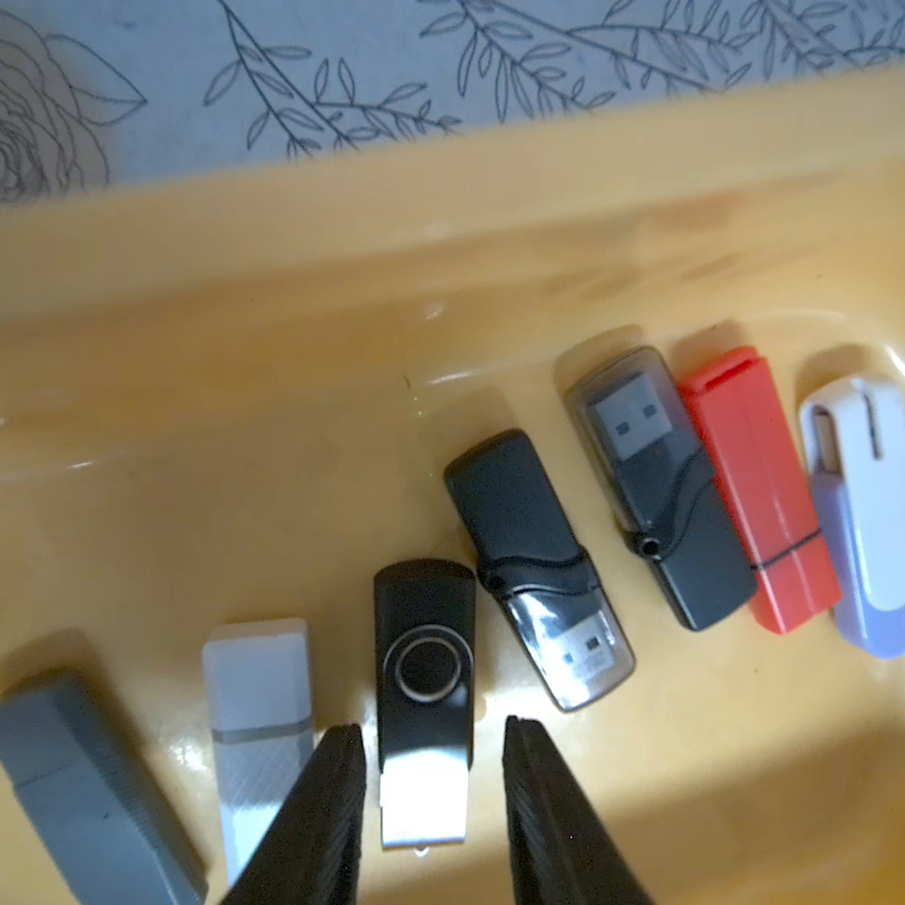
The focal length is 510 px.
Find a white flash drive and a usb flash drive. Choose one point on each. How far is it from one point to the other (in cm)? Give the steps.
White flash drive: at (852, 412), depth ≈ 10.1 cm
Usb flash drive: at (626, 406), depth ≈ 9.4 cm
Offset across the image ≈ 4.8 cm
Depth offset = 10.1 - 9.4 = 0.7 cm
Straight-line distance = sqrt(offset across the image^2 + depth offset^2) = sqrt(4.8^2 + 0.7^2) = 4.9 cm
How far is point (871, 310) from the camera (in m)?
0.103
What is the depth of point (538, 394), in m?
0.095
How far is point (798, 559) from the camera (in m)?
0.106
